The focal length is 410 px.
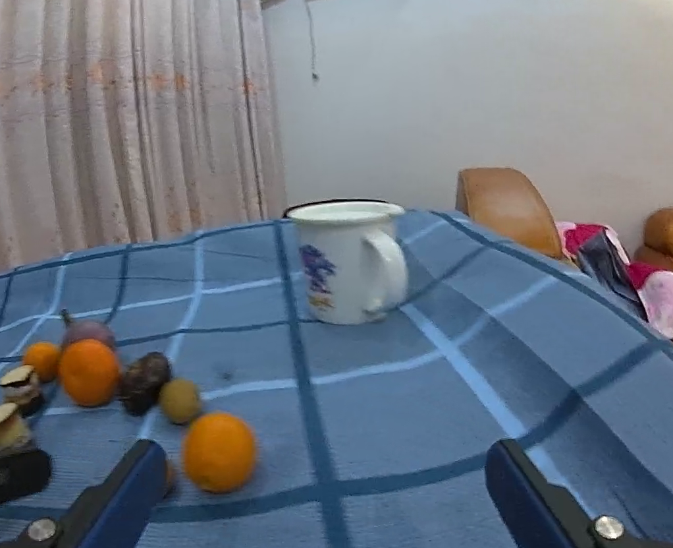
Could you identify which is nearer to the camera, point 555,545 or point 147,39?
point 555,545

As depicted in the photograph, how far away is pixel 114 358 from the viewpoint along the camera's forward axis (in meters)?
0.248

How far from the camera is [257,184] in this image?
2.449 metres

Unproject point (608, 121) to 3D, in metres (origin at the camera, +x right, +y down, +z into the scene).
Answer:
(1.646, -0.998, 1.930)

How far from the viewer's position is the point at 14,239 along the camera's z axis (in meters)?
1.055

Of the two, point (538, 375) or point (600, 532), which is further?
point (538, 375)

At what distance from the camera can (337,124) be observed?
255.3cm

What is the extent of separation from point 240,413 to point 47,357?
0.627 feet

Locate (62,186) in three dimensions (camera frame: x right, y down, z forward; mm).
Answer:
(-1005, -362, 1232)

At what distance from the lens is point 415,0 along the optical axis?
6.928 feet

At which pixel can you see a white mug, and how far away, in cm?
[348,261], 32.8 cm

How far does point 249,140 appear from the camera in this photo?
235.1 cm

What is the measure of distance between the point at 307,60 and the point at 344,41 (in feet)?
0.910

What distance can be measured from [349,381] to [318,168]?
254.4 centimetres

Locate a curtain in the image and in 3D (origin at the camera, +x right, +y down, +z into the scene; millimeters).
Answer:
[60, 77], at (-1013, -789, 1128)

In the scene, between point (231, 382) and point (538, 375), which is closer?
point (538, 375)

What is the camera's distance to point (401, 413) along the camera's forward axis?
0.219 m

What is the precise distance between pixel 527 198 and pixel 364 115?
1524 millimetres

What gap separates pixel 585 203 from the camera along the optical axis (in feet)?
7.028
